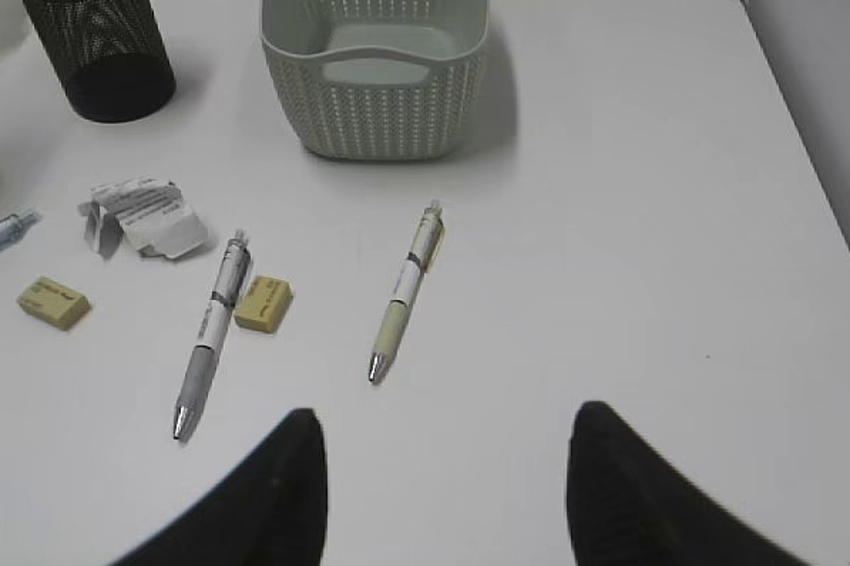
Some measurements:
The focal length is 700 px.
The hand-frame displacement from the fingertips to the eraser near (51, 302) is 222 mm left, 85 mm down and 273 mm forward.
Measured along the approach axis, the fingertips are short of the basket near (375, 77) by 386 mm.
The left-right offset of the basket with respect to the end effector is 43 mm left.
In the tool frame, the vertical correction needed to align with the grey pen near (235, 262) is 73 mm down.
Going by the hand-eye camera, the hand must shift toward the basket up.
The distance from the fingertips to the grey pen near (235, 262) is 337 mm.
